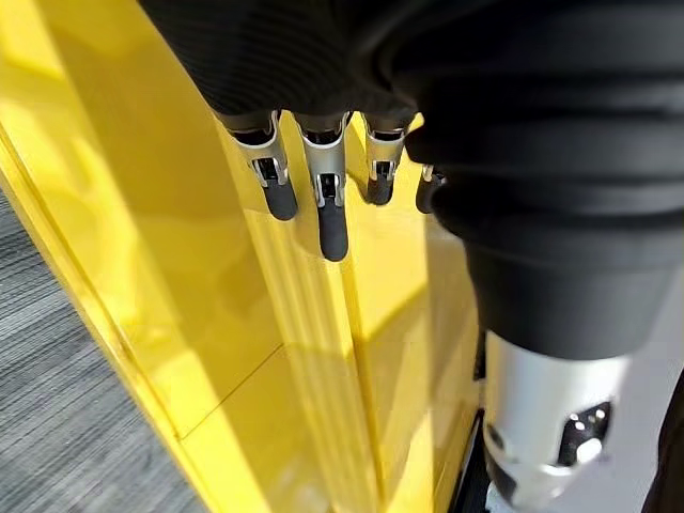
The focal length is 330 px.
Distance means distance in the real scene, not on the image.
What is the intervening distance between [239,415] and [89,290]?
31.3 cm

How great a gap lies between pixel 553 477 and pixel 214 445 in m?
0.577

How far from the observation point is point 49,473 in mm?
479

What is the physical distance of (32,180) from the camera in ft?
1.092

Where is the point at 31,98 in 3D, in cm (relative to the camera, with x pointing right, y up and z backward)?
(-31.2, 17.4, -32.5)

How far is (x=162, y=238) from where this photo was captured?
1.437 feet

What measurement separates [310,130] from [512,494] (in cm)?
11.6

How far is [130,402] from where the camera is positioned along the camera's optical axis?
21.50 inches

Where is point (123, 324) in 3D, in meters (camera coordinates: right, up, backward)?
(-0.277, -0.060, -0.412)

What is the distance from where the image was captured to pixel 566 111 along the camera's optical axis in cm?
4.4

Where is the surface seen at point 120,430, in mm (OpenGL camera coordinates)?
(-368, -248, -538)

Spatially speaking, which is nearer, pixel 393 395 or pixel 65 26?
pixel 393 395

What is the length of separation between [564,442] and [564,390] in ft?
0.046

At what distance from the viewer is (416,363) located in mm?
285

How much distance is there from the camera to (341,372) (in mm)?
205

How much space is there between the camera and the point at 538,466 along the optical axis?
0.241 feet

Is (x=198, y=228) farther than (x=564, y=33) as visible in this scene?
Yes

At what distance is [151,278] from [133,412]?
27.2 centimetres

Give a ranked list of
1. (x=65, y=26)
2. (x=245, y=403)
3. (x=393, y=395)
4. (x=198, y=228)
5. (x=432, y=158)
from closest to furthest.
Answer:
1. (x=432, y=158)
2. (x=393, y=395)
3. (x=65, y=26)
4. (x=198, y=228)
5. (x=245, y=403)

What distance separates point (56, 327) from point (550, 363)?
59.0 cm

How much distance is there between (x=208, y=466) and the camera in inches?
21.03

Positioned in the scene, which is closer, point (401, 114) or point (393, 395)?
point (401, 114)

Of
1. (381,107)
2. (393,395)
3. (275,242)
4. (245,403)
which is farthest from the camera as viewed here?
(245,403)
